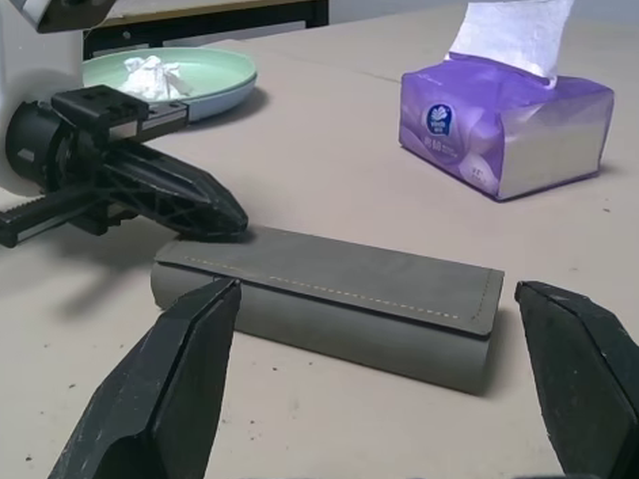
> Which is more close to camera, pixel (x=455, y=433) or pixel (x=342, y=84)?
A: pixel (x=455, y=433)
B: pixel (x=342, y=84)
A: pixel (x=455, y=433)
> From where this photo was taken, how far away is pixel (x=75, y=196)?
A: 15 inches
B: 7 inches
C: 10 inches
C: 10 inches
> need distance pixel (x=265, y=83) to pixel (x=342, y=84)
A: 2 inches
B: 3 inches
B: 3 inches
> how far away is pixel (x=385, y=457) from the camera in this shot
A: 2 inches
B: 13 inches
C: 4 inches
D: 7 inches
D: 7 inches
